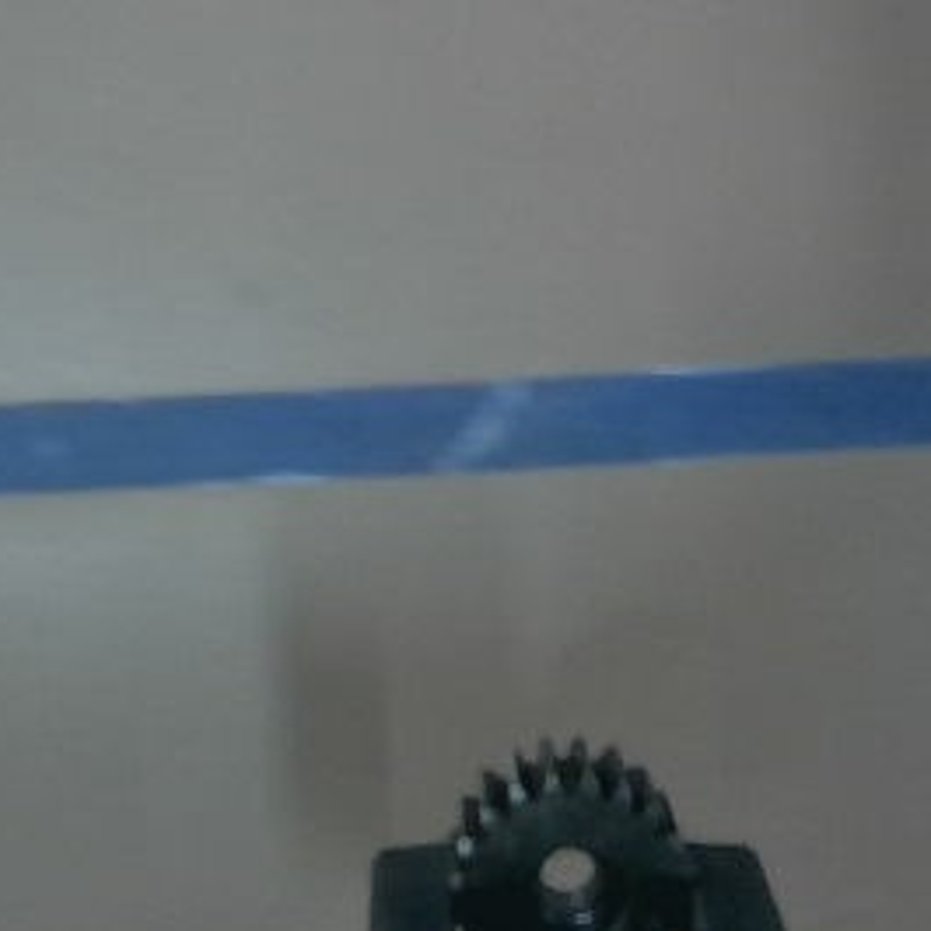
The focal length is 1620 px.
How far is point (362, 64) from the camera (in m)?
0.177
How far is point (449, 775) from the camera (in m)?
0.186
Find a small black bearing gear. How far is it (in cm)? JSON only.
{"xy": [572, 862], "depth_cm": 15.3}
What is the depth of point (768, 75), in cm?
17.8
